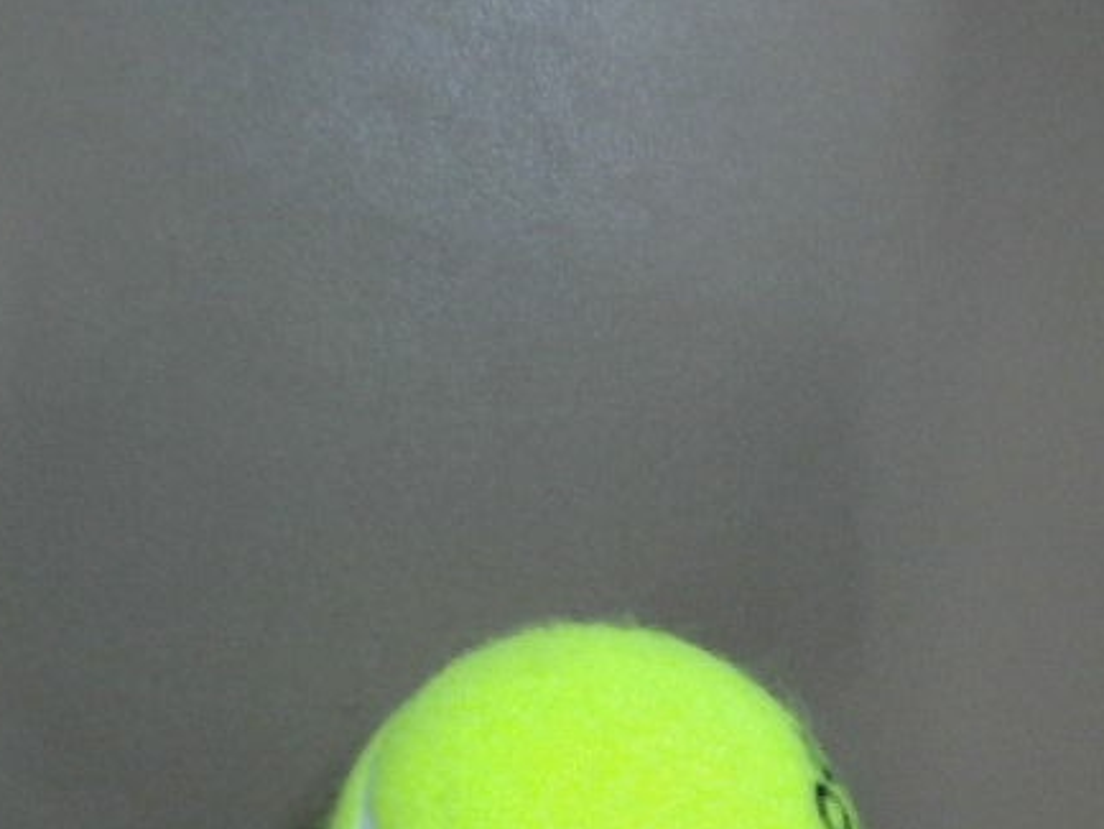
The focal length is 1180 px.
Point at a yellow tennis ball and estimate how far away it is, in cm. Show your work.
Pixel: (585, 766)
Opposite edges: (355, 767), (827, 767)
Size in pixels = 827 - 355 = 472 px
True size ≈ 6.6 cm
Distance = focal length * true size / size in pixels = 1180 * 6.6 / 472 = 16.5 cm
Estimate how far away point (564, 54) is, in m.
0.215
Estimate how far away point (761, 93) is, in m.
0.220
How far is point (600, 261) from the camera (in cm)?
20.8
